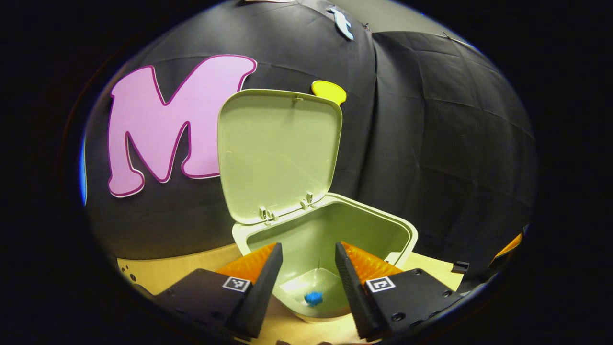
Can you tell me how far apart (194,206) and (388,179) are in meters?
0.823

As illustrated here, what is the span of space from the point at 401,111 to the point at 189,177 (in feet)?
2.996

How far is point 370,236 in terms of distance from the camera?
23.4cm

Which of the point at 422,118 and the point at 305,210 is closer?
the point at 305,210

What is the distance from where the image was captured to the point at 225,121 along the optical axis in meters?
0.133

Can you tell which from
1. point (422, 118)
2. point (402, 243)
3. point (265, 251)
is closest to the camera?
point (265, 251)

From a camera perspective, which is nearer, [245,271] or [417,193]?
[245,271]

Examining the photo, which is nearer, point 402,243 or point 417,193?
point 402,243

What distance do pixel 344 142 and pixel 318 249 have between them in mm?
453

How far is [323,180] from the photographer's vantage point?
274 mm

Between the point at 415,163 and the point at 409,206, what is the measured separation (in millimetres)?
254

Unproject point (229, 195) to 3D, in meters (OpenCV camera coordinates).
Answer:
(-0.094, 0.028, 0.166)

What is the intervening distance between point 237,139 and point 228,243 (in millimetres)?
391

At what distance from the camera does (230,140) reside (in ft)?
0.477

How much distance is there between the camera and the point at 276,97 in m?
0.161

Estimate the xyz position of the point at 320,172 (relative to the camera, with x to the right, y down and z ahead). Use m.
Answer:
(0.023, -0.005, 0.262)

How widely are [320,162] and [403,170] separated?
632 millimetres

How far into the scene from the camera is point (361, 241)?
0.253 meters

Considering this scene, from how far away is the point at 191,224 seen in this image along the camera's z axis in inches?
10.81

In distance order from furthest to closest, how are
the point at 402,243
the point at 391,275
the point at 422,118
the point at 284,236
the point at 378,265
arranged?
the point at 422,118
the point at 284,236
the point at 402,243
the point at 378,265
the point at 391,275

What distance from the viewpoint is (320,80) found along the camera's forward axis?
393mm

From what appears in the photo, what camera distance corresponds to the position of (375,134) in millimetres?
740

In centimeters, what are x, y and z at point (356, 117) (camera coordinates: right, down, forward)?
(21.3, -28.3, 60.3)
